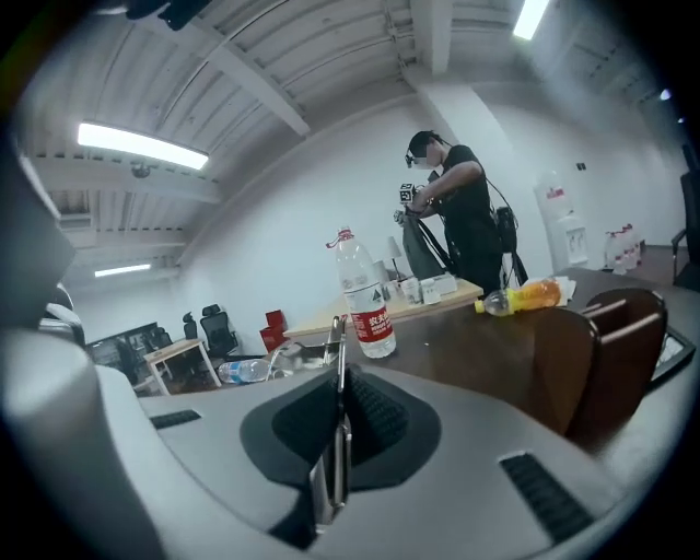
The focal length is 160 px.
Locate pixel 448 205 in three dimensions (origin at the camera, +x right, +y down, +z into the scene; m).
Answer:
(0.527, -0.387, 0.754)

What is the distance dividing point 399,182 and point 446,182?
3.067 feet

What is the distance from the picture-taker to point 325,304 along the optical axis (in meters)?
1.81

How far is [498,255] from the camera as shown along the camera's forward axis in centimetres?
65.7

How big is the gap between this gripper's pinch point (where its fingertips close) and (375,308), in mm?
261

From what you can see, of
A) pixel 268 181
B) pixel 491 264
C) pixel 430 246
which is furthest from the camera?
pixel 268 181

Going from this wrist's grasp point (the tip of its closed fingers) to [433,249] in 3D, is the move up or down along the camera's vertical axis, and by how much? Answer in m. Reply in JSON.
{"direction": "up", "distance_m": 0.211}

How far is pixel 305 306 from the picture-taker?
188.9 centimetres

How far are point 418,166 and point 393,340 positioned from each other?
3.500 feet

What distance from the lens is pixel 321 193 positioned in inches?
63.56

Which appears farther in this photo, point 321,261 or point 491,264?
point 321,261

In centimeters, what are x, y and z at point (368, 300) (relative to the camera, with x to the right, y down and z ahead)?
(4.0, 4.9, 35.6)

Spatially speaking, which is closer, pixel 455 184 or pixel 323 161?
pixel 455 184

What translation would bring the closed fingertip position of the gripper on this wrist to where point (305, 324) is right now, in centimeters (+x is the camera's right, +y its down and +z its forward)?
(-25.1, 21.9, 81.4)

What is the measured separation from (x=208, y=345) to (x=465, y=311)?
332.0 cm

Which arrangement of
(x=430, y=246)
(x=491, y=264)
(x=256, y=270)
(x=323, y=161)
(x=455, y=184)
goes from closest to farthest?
(x=455, y=184)
(x=491, y=264)
(x=430, y=246)
(x=323, y=161)
(x=256, y=270)

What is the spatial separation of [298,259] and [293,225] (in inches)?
15.42

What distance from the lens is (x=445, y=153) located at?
0.74 meters

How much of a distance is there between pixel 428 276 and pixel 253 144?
2439 mm

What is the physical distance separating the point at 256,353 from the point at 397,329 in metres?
2.71

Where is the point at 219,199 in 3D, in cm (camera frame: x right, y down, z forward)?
(-188.7, -113.2, 186.9)

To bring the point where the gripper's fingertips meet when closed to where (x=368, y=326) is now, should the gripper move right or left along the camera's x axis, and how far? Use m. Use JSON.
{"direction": "right", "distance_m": 0.048}

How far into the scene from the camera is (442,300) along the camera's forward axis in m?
0.57

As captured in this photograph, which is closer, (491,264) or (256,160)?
(491,264)

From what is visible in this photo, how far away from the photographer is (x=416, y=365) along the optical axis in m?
0.29

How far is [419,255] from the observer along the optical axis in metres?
0.83

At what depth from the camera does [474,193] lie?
644mm
